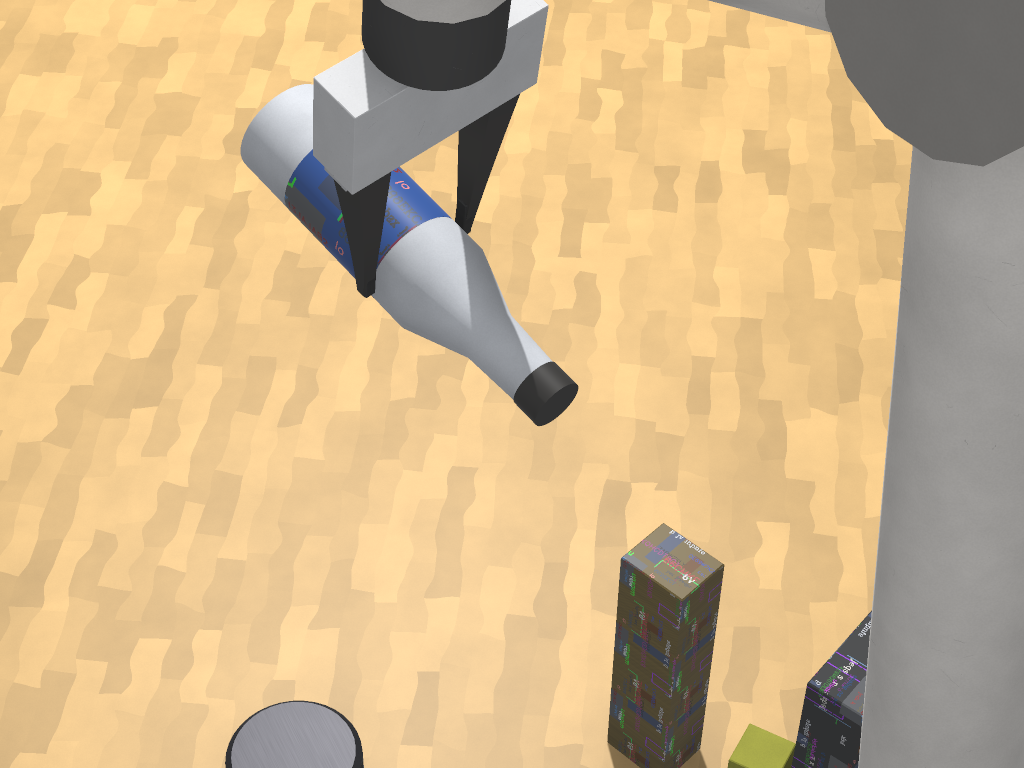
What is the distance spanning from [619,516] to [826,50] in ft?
2.036

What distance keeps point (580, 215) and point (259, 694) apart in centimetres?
54.5

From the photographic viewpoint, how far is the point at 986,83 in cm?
57.6

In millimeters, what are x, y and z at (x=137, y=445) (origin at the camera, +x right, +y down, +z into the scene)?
(-277, 46, 1439)

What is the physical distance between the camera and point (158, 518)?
1.388 meters

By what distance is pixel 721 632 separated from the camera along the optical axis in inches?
51.92

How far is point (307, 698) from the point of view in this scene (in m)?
1.276

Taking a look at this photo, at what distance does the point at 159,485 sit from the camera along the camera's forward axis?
55.53 inches

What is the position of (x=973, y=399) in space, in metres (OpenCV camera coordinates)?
(0.160, 0.005, 0.675)

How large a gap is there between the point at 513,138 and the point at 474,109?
2.539 ft

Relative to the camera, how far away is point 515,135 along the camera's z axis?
5.619 feet

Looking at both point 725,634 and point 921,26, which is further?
point 725,634

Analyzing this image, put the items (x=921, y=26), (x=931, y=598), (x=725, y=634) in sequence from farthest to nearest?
(x=725, y=634)
(x=931, y=598)
(x=921, y=26)

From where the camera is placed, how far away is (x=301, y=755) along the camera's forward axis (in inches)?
47.34

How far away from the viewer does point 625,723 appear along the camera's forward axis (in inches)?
48.15

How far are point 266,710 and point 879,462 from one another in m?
0.496

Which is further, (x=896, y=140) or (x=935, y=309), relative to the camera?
(x=896, y=140)
